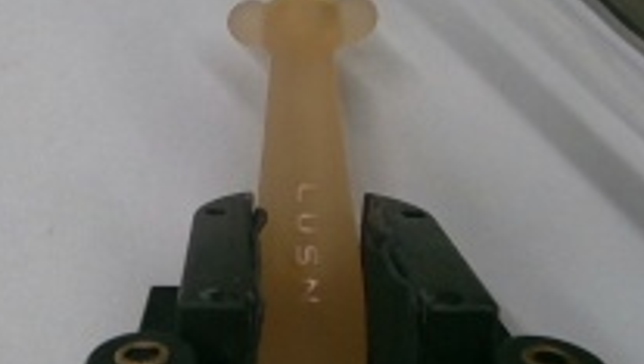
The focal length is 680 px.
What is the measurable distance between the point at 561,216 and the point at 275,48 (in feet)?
0.203

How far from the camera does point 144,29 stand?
0.137m

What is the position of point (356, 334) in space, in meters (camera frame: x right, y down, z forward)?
(0.004, 0.018, 0.082)

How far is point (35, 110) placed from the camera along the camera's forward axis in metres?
0.127

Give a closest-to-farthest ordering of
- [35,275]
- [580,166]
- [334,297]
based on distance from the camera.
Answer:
[334,297]
[35,275]
[580,166]

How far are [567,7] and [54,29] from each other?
0.108 metres

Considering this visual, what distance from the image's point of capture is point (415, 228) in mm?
86

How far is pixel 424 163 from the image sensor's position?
5.19 inches

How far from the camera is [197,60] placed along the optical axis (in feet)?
0.445

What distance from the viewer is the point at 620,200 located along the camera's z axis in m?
0.132

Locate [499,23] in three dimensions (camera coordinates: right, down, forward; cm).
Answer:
(3.6, -3.3, 14.7)

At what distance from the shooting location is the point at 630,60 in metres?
0.146

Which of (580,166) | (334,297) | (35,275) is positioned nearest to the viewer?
(334,297)

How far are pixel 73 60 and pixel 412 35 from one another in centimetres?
7.0

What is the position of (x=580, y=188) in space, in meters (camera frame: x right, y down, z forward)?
(0.047, 0.001, 0.132)

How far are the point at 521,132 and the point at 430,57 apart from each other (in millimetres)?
23

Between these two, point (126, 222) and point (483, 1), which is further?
point (483, 1)

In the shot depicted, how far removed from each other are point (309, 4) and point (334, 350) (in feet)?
0.183

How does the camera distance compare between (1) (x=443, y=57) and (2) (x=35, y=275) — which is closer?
(2) (x=35, y=275)

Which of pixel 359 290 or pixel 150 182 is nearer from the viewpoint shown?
pixel 359 290

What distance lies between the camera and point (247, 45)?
0.451 ft

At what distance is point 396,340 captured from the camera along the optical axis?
75mm

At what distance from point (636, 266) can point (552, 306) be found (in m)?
0.018
